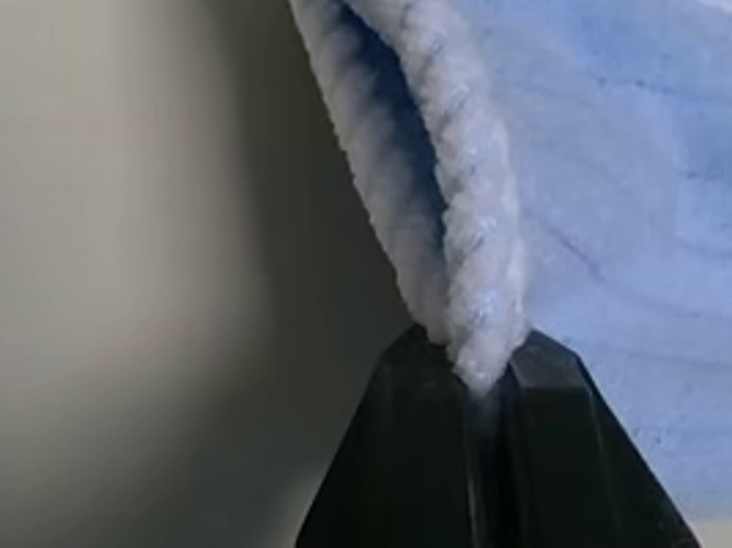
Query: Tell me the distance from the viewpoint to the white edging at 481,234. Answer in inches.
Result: roughly 4.4 in
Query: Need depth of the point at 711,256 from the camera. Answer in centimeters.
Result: roughly 14.9 cm
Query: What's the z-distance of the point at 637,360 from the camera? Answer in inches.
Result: roughly 5.4 in
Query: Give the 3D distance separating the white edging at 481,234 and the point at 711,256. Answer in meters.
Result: roughly 0.052 m
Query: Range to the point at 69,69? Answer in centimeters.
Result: roughly 12.9 cm
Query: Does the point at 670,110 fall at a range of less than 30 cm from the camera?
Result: yes
